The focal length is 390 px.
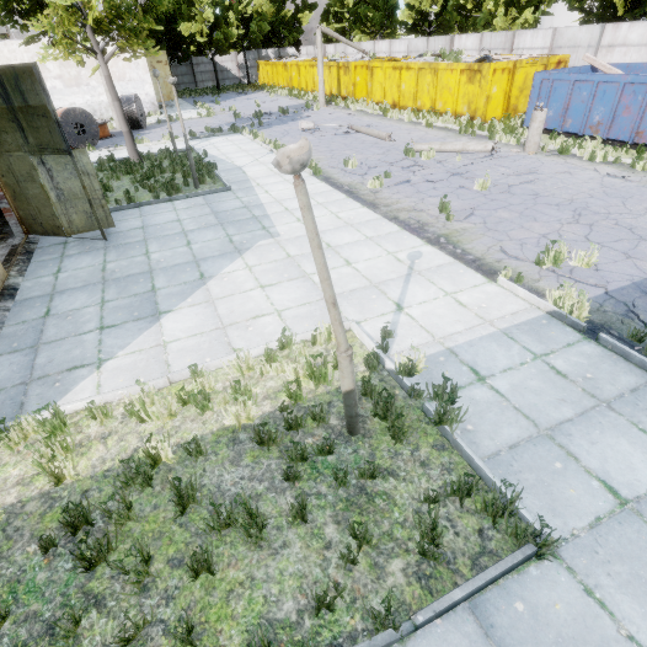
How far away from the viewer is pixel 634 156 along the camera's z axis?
13843 millimetres

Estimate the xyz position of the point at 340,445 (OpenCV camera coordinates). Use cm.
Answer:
(19, 146, 468)

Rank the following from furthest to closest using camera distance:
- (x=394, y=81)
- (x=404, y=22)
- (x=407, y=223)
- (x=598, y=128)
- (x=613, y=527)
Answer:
(x=404, y=22), (x=394, y=81), (x=598, y=128), (x=407, y=223), (x=613, y=527)

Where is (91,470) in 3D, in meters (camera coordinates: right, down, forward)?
(-2.73, 1.73, 4.56)

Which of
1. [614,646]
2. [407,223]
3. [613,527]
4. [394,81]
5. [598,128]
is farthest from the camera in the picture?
[394,81]

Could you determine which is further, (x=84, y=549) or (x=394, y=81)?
(x=394, y=81)

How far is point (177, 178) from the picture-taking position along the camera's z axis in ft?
49.8

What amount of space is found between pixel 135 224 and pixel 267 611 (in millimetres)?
10787

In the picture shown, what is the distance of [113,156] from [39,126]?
10.7 m

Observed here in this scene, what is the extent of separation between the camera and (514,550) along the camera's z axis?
11.3 ft

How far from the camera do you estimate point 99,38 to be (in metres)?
27.6

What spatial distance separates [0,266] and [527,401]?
10.5m

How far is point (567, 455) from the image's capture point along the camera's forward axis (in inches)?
174

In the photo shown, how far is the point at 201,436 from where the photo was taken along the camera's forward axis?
4898 millimetres

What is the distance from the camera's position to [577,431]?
15.4 feet

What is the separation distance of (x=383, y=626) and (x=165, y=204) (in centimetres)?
1265

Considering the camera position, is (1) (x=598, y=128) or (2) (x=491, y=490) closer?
(2) (x=491, y=490)

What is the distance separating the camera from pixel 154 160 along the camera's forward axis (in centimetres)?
1785

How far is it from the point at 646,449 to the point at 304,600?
4.02 meters

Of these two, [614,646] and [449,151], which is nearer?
[614,646]

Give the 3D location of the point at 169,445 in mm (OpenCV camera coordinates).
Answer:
(-1864, 1472, 4688)

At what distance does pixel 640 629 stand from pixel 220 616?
3367 mm

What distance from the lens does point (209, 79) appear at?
50782mm
